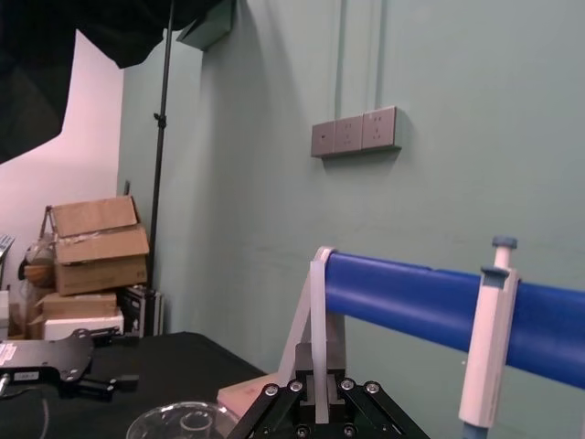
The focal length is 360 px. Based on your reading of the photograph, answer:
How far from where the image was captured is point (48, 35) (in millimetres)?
1096

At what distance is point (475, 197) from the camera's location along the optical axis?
68.9 cm

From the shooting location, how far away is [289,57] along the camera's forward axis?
1.14 metres

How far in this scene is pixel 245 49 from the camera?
1344 mm

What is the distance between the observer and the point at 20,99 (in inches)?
44.55

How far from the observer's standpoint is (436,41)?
0.76 metres

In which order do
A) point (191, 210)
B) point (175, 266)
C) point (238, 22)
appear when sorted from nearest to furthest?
point (238, 22), point (191, 210), point (175, 266)

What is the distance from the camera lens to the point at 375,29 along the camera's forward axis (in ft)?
2.92

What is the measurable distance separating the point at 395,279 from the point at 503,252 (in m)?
0.11

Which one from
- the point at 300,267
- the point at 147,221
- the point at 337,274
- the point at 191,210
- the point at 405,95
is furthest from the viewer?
the point at 147,221

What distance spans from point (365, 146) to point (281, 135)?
38.2cm

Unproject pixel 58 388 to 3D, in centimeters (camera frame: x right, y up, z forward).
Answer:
(-25.9, -17.8, 39.0)

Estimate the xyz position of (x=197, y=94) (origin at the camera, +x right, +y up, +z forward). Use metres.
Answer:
(-0.449, 0.597, 1.639)

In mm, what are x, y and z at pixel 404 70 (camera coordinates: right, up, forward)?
(248, 354, 820)

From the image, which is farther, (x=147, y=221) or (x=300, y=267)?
(x=147, y=221)

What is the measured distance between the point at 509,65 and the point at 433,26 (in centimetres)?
20.3

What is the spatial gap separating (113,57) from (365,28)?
85.2 cm

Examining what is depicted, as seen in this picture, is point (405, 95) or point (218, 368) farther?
point (405, 95)

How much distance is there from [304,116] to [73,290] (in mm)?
1421

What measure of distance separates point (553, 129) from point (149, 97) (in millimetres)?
2134

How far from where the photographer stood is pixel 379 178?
0.86 m

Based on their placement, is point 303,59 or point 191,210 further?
point 191,210

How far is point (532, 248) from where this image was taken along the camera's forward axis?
0.61 meters
